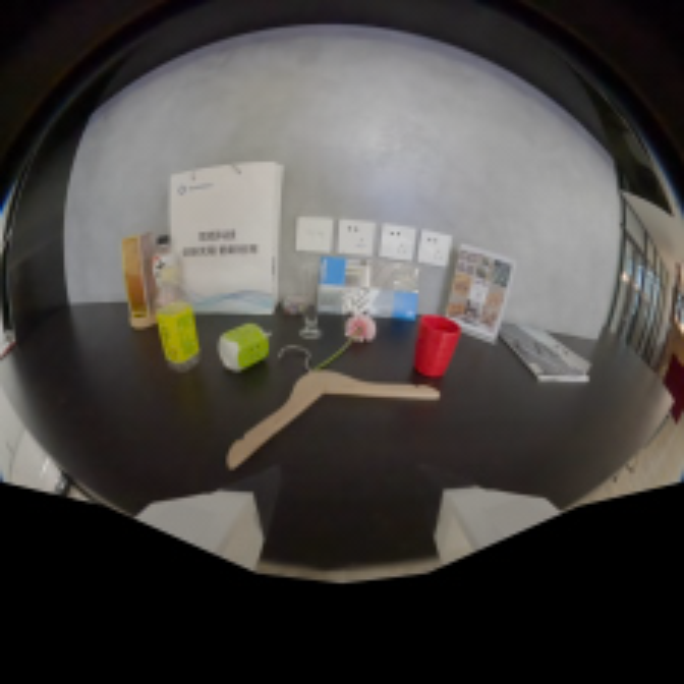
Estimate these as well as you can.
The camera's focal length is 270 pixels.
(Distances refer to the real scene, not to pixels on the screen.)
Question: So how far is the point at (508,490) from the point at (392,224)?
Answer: 59.2 cm or so.

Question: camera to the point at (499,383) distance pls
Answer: I'd estimate 43.9 cm.

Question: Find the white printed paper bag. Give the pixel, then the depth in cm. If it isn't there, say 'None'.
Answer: (227,239), 51.4 cm

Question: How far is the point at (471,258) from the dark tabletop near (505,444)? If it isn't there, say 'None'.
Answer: Close to 44.8 cm.

